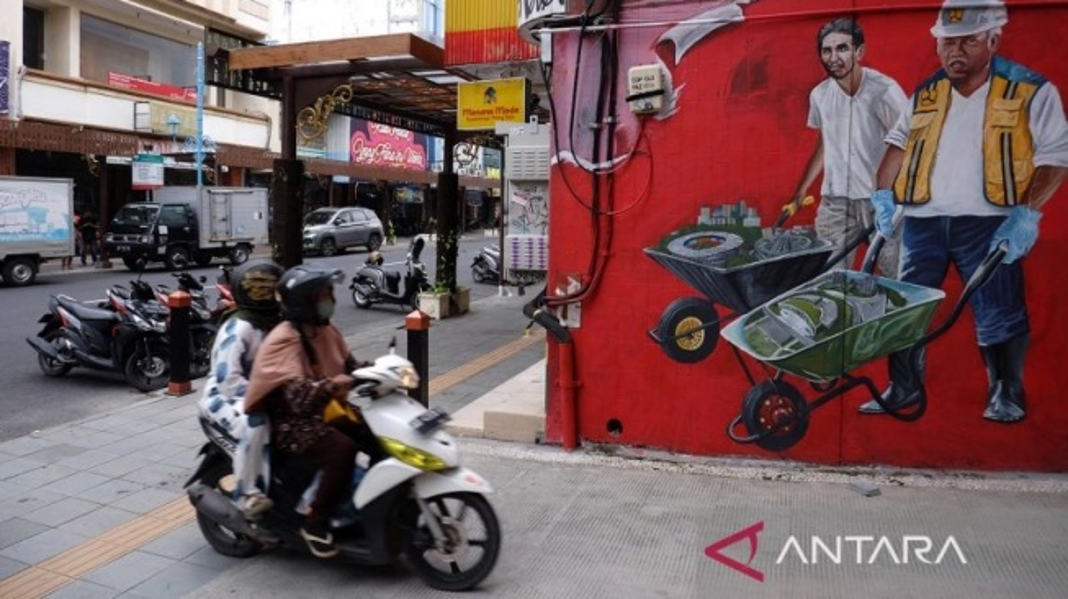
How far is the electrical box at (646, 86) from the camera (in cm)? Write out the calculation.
Edge pixels: (645, 64), (645, 114)
Physical span ≈ 35.0 cm
Span in pixels = 114 - 64 = 50 px
Focal length ≈ 850 px
Distance from the camera = focal length * physical span / span in pixels = 850 * 35.0 / 50 = 595.0 cm
